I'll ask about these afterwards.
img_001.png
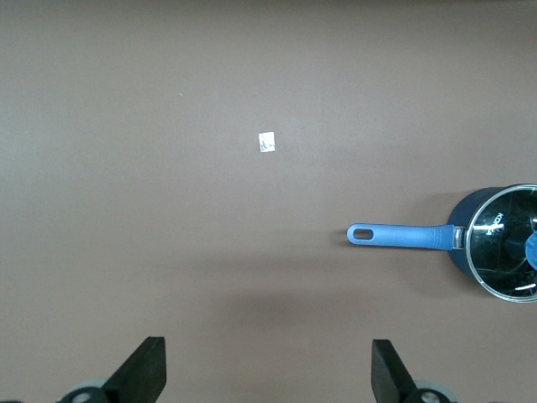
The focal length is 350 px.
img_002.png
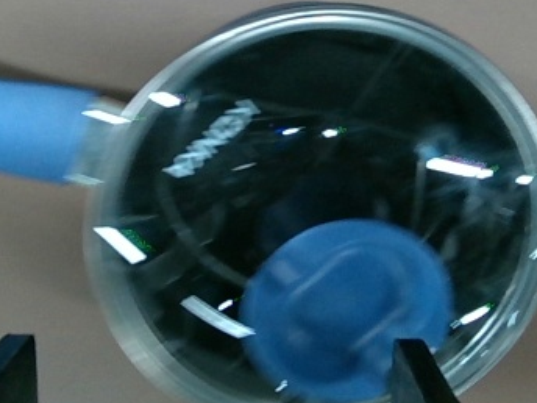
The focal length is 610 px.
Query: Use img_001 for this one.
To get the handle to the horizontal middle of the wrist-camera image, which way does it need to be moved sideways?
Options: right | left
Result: left
